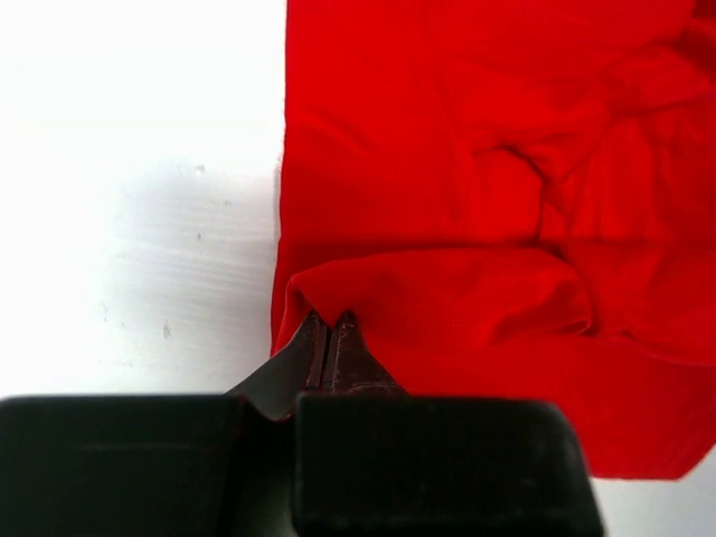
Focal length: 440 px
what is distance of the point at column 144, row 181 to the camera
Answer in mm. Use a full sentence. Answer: Relative to the camera, the point at column 144, row 181 sits at a depth of 202 mm.
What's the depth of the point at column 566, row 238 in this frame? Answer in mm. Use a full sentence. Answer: The camera's distance to the point at column 566, row 238 comes out to 217 mm.
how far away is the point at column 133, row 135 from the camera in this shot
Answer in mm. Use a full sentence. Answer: The camera is separated from the point at column 133, row 135 by 197 mm.
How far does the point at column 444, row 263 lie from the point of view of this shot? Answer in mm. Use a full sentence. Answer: The point at column 444, row 263 is at a depth of 208 mm.
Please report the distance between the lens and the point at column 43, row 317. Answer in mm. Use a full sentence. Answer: From where the picture was taken, the point at column 43, row 317 is about 213 mm away.
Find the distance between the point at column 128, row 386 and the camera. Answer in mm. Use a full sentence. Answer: The estimated depth of the point at column 128, row 386 from the camera is 227 mm.
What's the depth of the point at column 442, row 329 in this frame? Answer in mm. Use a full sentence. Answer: Measured from the camera, the point at column 442, row 329 is 204 mm away.
